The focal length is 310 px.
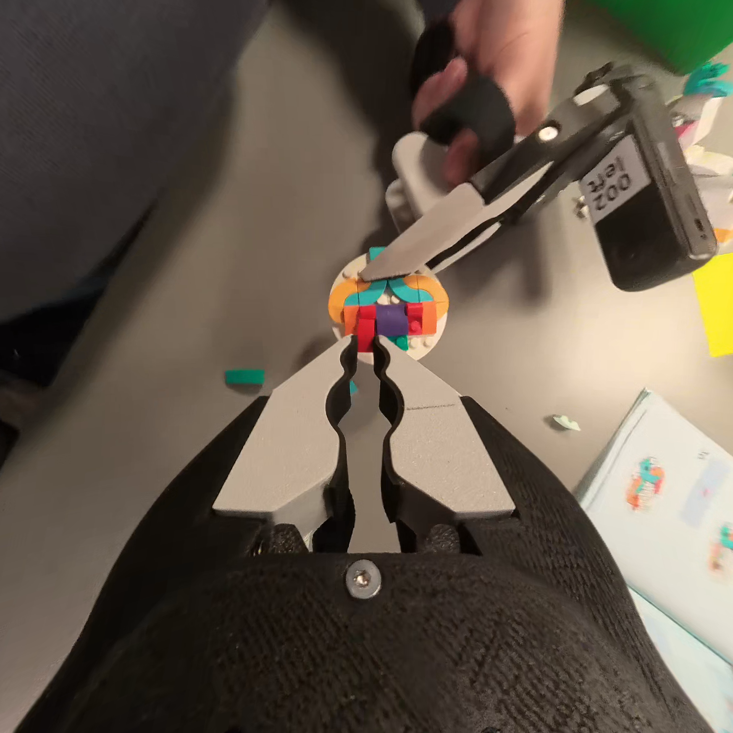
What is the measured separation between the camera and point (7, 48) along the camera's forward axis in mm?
97

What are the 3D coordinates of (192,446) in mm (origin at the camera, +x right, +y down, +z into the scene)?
(-110, 51, 195)

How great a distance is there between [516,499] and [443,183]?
0.15m

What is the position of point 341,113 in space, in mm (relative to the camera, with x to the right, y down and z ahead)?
(-17, -176, 213)

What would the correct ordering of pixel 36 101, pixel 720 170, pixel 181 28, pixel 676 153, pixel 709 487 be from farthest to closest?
pixel 709 487, pixel 720 170, pixel 676 153, pixel 181 28, pixel 36 101

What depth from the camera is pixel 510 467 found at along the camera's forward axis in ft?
0.24

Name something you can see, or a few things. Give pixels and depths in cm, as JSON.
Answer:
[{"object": "red brick", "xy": [365, 331], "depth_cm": 14.7}, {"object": "round lego disc", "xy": [388, 313], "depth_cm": 15.5}, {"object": "table", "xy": [198, 317], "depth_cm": 19.8}]

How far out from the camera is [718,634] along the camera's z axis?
222 mm

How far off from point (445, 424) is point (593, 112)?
0.15m

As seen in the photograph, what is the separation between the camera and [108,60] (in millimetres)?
115

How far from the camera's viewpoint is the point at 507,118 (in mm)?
137

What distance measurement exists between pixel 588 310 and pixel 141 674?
11.20 inches

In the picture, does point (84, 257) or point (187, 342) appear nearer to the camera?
point (84, 257)

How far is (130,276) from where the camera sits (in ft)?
0.64

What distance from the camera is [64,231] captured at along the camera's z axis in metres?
0.14

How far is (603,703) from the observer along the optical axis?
1.52 inches

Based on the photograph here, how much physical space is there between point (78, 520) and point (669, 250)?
1.199 ft

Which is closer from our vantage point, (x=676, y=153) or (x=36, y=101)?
(x=36, y=101)
